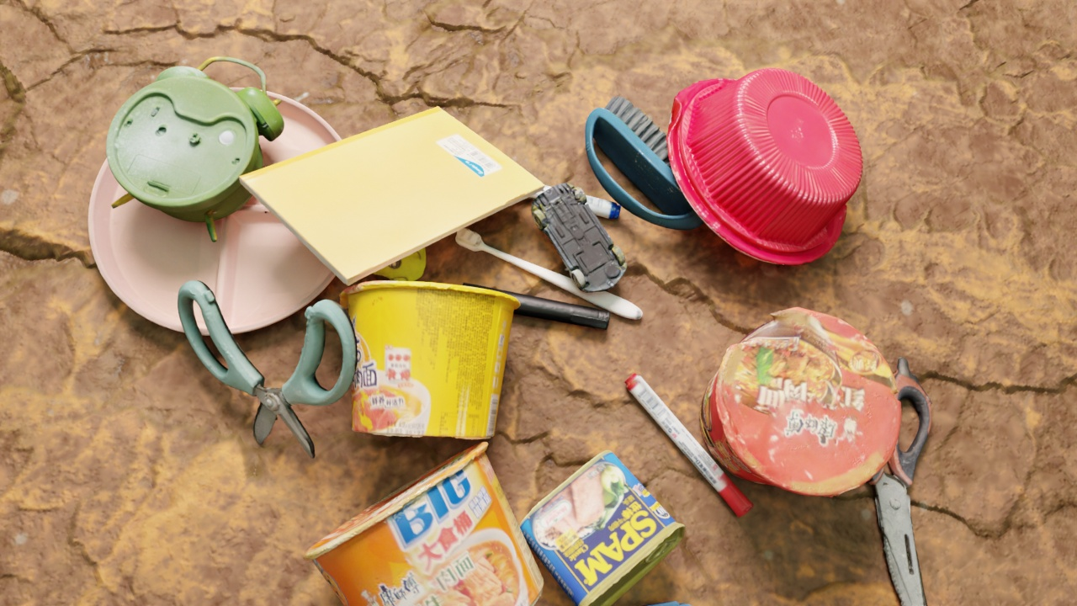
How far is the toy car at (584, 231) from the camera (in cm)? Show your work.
Edges: (546, 188), (611, 288)
Actual size parallel to the image plane ≈ 10.5 cm
Size in the image = √((611 - 546)² + (288 - 188)²) = 119 px
Focal length ≈ 770 px
Distance = focal length × actual size / size in the image = 770 × 10.5 / 119 = 67.9 cm
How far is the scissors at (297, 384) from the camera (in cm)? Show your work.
Edges: (185, 334), (355, 335)
Actual size parallel to the image plane ≈ 13.0 cm
Size in the image = √((355 - 185)² + (335 - 334)²) = 170 px
Distance = focal length × actual size / size in the image = 770 × 13.0 / 170 = 58.9 cm
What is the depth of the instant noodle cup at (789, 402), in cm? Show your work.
Edges: (702, 402), (900, 402)
Actual size parallel to the image plane ≈ 15.7 cm
Size in the image = 900 - 702 = 198 px
Distance = focal length × actual size / size in the image = 770 × 15.7 / 198 = 61.1 cm
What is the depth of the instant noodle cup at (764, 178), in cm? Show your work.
Edges: (670, 165), (863, 165)
Actual size parallel to the image plane ≈ 16.7 cm
Size in the image = 863 - 670 = 193 px
Distance = focal length × actual size / size in the image = 770 × 16.7 / 193 = 66.6 cm
